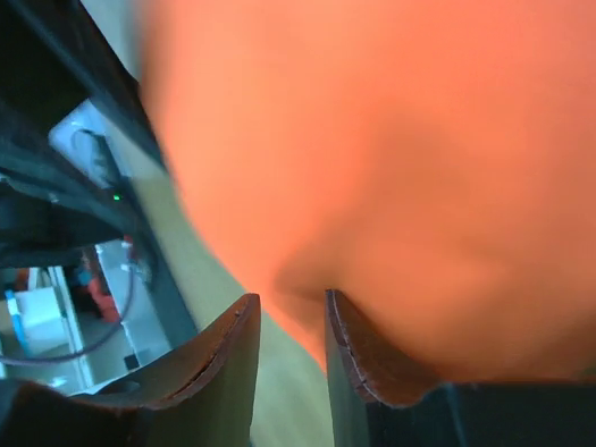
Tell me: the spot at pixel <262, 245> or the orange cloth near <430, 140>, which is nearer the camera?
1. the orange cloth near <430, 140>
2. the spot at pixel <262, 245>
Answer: 1. the orange cloth near <430, 140>
